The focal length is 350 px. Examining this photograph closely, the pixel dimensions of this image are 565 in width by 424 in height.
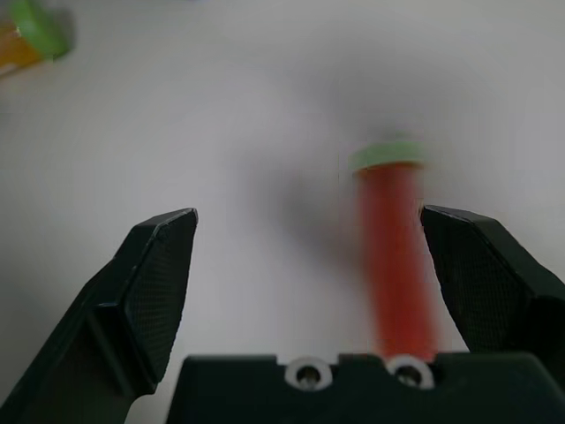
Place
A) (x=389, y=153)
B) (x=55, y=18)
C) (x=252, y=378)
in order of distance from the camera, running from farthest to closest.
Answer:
(x=55, y=18), (x=389, y=153), (x=252, y=378)

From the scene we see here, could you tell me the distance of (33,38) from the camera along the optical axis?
209 millimetres

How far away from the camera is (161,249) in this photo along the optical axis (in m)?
0.076

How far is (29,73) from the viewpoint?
0.732 feet

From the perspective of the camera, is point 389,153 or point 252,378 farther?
point 389,153

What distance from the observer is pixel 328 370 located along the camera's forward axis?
55mm

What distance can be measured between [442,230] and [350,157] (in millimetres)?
98

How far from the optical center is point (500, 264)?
0.219 feet

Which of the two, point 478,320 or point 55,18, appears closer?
point 478,320

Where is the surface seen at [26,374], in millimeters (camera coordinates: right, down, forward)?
(-38, 24, 52)

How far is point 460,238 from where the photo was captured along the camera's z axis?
8.1cm

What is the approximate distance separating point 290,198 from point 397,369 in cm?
13.1

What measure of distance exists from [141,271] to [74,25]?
23.8cm

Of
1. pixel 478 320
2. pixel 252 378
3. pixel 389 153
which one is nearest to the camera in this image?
pixel 252 378

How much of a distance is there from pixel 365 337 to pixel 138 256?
0.125 metres

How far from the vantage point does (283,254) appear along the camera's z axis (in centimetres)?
17.5

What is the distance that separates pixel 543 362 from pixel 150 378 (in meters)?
0.073

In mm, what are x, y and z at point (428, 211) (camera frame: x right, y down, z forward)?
(42, 0, 98)

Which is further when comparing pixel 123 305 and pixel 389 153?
pixel 389 153

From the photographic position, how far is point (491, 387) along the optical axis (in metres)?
0.050

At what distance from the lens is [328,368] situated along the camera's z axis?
55 mm

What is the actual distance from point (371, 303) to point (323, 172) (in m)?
0.069

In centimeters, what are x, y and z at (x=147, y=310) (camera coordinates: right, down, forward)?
(-2.5, 1.9, 6.8)
